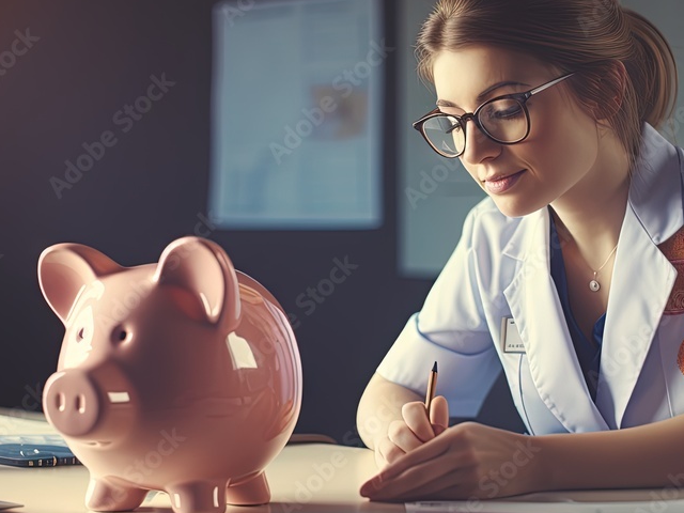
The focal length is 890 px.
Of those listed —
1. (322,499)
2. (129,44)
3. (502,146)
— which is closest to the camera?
(322,499)

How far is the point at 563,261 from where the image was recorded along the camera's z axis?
115cm

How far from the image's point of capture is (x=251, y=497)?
0.77 m

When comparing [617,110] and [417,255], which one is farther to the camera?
[417,255]

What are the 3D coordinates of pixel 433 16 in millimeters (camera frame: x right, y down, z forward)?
(108, -284, 1056)

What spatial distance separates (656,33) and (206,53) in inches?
26.9

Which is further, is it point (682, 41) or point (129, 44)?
point (129, 44)

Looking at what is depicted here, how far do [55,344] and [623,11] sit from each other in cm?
106

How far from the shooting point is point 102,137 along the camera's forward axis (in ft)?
5.20

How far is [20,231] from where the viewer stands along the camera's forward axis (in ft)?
5.69

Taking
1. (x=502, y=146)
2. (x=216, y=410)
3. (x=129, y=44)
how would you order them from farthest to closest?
(x=129, y=44) → (x=502, y=146) → (x=216, y=410)

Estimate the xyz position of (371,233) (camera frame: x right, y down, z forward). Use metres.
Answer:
(0.04, -0.03, 1.34)

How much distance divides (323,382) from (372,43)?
1.68ft

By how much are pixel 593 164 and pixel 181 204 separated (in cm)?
71

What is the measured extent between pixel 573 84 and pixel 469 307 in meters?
0.35

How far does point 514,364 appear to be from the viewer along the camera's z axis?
118cm

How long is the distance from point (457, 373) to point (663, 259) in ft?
1.06

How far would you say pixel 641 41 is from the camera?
106 cm

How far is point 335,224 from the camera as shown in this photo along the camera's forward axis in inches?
52.1

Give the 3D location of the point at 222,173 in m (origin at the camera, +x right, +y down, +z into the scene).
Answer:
(-0.18, -0.13, 1.37)

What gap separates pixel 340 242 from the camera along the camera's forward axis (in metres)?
1.35

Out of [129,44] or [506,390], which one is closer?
[506,390]

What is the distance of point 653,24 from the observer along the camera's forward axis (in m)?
1.07
